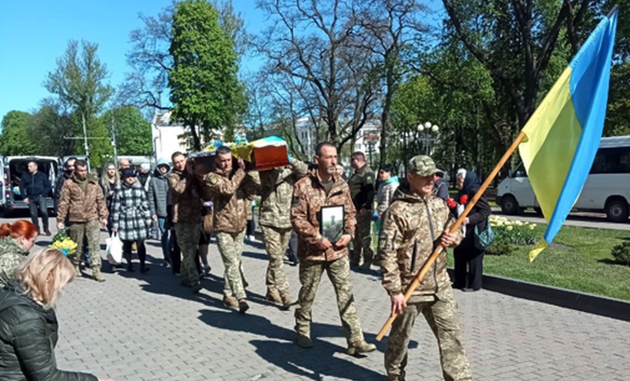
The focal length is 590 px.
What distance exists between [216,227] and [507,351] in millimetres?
3656

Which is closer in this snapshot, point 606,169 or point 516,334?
point 516,334

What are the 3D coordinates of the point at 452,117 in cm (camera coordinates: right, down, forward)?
(848, -453, 3619)

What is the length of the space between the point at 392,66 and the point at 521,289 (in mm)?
23049

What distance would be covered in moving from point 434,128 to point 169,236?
28.6 m

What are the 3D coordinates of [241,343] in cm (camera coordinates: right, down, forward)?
(-76, 159, 608)

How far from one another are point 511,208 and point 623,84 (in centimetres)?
1624

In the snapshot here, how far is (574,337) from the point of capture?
5996 mm

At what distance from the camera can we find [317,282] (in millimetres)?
5602

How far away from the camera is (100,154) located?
70438 mm

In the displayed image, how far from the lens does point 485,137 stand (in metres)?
43.8

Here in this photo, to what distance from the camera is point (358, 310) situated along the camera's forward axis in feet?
24.3

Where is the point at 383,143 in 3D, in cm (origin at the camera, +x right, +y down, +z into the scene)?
(435, -298, 3716)

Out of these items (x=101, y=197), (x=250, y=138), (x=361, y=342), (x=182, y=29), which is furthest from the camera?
(x=250, y=138)

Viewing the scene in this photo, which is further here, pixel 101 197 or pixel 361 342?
pixel 101 197

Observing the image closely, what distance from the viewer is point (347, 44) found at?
117 feet

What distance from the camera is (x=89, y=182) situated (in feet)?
31.4

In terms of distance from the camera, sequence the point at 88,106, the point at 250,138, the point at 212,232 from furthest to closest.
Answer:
the point at 88,106 > the point at 250,138 > the point at 212,232

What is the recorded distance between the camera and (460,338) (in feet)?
14.1

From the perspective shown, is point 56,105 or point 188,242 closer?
point 188,242

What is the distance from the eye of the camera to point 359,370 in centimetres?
516

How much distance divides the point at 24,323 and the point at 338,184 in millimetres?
3424

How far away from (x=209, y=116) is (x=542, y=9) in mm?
20793
